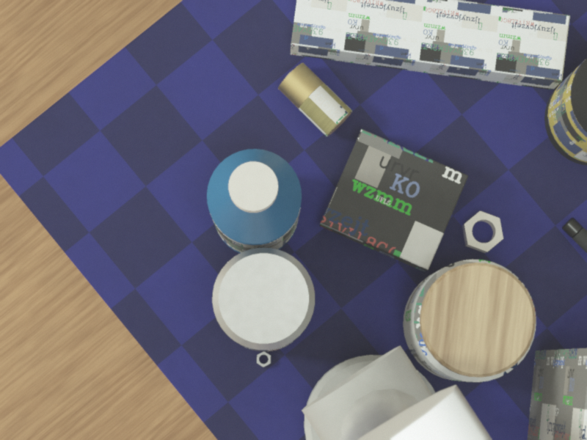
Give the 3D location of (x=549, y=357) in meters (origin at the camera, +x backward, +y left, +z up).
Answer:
(-1.092, -0.173, -0.093)

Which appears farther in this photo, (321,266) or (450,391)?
(321,266)

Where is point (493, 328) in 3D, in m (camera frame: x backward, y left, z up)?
(-1.042, -0.129, -0.070)

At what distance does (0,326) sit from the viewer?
187.9cm

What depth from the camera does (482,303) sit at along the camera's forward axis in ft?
3.424

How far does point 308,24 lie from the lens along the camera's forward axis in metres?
1.133

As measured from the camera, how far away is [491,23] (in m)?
1.134

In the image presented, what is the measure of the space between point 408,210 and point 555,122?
12.0 cm

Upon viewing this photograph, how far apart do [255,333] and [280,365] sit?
0.410 feet

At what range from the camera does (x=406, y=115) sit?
1.167 metres

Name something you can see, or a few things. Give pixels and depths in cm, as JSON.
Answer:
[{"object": "box", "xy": [393, 200], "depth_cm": 113.2}, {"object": "battery", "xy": [315, 99], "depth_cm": 114.1}]

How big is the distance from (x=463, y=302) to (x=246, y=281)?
0.465ft

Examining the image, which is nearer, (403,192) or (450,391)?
(450,391)

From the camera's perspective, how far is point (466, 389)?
1.150 m

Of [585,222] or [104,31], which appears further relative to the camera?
[104,31]

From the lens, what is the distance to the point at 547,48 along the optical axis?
3.719 ft

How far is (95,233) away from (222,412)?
158 millimetres

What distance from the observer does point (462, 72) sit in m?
1.148
